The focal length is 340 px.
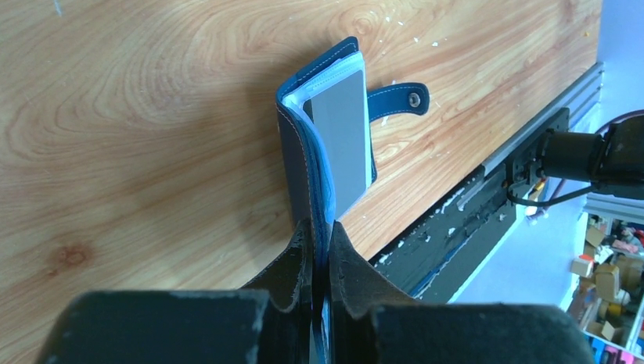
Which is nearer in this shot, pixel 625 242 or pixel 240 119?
pixel 240 119

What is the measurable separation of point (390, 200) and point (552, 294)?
62.4 centimetres

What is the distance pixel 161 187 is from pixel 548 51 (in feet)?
1.602

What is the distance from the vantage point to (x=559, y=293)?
0.719 metres

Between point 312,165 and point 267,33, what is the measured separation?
0.099 metres

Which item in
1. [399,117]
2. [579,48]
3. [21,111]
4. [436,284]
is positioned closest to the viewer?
[21,111]

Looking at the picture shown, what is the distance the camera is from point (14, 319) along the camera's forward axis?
0.131 meters

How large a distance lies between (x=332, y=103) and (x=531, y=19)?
342mm

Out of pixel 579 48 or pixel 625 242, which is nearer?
pixel 579 48

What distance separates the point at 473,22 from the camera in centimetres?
30.2

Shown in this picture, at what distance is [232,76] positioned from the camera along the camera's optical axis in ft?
0.556

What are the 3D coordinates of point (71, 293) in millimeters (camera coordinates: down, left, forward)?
(47, 106, 142)

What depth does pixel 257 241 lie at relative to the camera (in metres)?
0.197

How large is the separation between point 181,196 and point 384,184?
15.3 cm

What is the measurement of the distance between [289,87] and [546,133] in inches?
16.60

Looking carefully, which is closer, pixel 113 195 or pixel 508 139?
pixel 113 195

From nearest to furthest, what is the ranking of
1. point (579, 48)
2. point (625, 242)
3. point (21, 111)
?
point (21, 111), point (579, 48), point (625, 242)

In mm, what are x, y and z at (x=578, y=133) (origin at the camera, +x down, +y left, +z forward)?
(-62, -329, 426)

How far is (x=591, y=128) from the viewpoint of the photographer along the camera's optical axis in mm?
643

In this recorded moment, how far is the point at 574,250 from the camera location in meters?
0.739

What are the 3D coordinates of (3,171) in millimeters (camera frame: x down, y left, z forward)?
(-4, 115, 122)

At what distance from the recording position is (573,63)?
504 millimetres

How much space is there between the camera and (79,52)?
0.129 m
